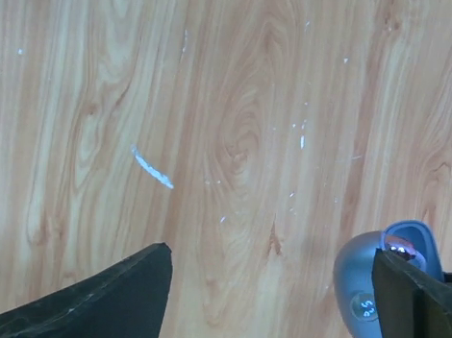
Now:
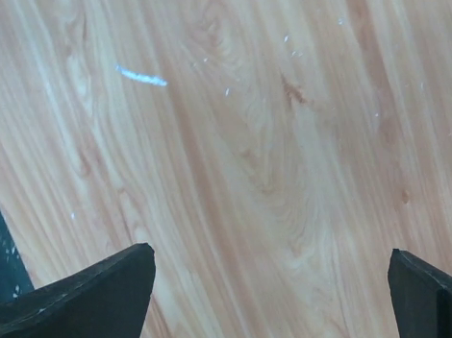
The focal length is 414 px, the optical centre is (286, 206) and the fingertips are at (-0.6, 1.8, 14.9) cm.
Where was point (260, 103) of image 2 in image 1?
[245, 241]
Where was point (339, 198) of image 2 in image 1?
out of view
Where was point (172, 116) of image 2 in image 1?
[162, 220]
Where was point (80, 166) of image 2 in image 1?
[35, 231]
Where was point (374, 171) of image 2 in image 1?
[304, 334]
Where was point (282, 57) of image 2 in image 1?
[281, 208]
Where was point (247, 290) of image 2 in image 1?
out of view
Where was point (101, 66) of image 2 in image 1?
[117, 141]
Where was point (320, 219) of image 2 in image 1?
out of view
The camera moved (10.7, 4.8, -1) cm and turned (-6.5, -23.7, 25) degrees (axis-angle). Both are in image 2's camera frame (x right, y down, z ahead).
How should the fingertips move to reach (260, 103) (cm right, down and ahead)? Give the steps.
Same point in image 1: (245, 241)
Lens distortion: small
Corrected for the turn = (245, 241) rotated by (6.5, 23.7, -25) degrees = (425, 172)
Parallax in x = 425 - 260 = 165 px
Pixels from centre = 425 - 286 = 139 px
Depth = (focal length * move right - pixels from centre * move ahead) / parallax = (414 * 10.7 - 139 * (-1)) / 165 = (4429.8 - (-139)) / 165 = 4568.8 / 165 = 27.7 cm
Right of the camera = (x - centre x) * depth / focal length = (260 - 286) * 27.7 / 414 = -1.7 cm
Down from the camera = (y - centre y) * depth / focal length = (103 - 206) * 27.7 / 414 = -6.9 cm
Offset = (right, down, depth) - fingertips = (-1.7, -6.9, 27.7) - (-0.6, 1.8, 14.9) = (-1.1, -8.7, 12.8) cm
Between the fingers? no
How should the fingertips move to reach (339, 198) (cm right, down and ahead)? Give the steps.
Same point in image 1: out of view, so can't triangulate
Depth by eye ~ 29.6 cm
Right of the camera = (x - centre x) * depth / focal length = (339 - 286) * 29.6 / 414 = 3.8 cm
Down from the camera = (y - centre y) * depth / focal length = (198 - 206) * 29.6 / 414 = -0.6 cm
Offset = (right, down, depth) - fingertips = (3.8, -0.6, 29.6) - (-0.6, 1.8, 14.9) = (4.4, -2.4, 14.7) cm
Between the fingers? no
